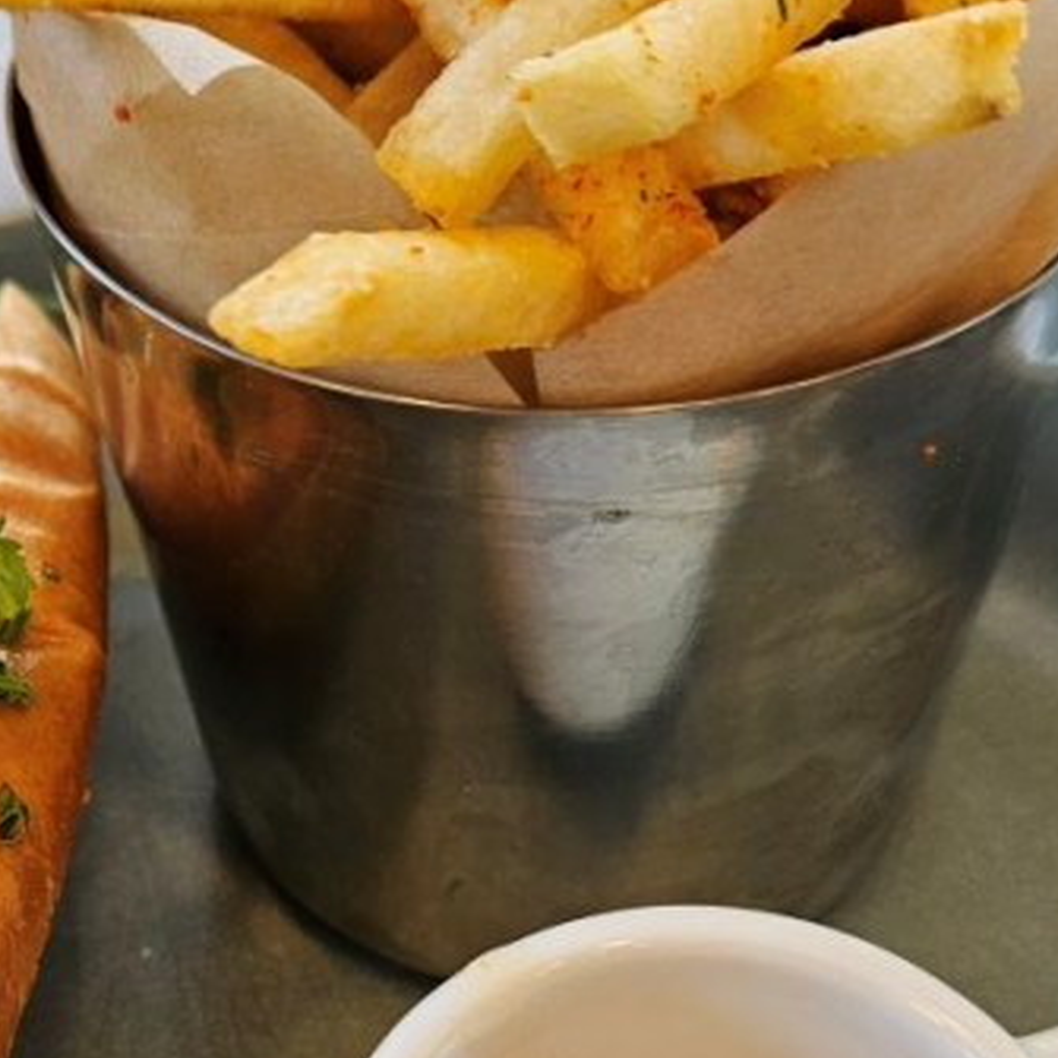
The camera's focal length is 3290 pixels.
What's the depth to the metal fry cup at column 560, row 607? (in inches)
Close to 10.4in.
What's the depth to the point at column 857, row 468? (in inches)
Close to 10.1in.
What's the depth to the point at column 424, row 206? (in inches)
Close to 9.5in.
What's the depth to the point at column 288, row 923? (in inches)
Close to 12.1in.
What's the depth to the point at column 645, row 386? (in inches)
Close to 9.8in.
